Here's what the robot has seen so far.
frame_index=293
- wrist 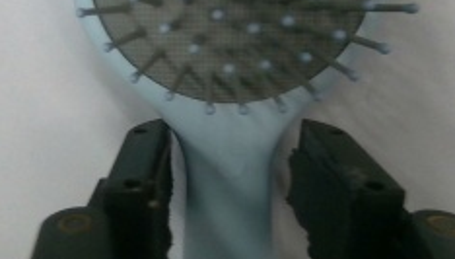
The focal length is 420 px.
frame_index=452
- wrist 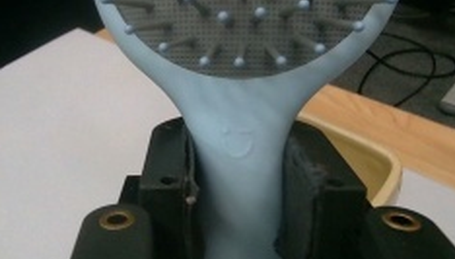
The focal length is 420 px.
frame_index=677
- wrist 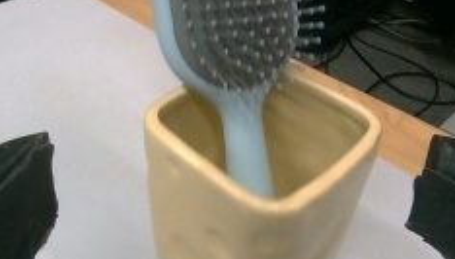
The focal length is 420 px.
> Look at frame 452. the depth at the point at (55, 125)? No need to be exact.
approximately 433 millimetres
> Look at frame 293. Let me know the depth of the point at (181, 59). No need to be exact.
approximately 87 millimetres
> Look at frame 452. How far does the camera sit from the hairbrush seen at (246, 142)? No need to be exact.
approximately 90 millimetres
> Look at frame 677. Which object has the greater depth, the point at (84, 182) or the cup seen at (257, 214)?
the point at (84, 182)
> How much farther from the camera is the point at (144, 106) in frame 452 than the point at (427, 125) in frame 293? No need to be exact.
329 millimetres
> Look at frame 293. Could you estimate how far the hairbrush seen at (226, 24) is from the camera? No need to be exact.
approximately 85 millimetres
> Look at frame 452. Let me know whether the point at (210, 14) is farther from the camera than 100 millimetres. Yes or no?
no
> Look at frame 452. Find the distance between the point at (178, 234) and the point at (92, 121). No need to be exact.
approximately 382 millimetres
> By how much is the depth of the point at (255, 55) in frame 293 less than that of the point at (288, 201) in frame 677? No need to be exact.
63 millimetres
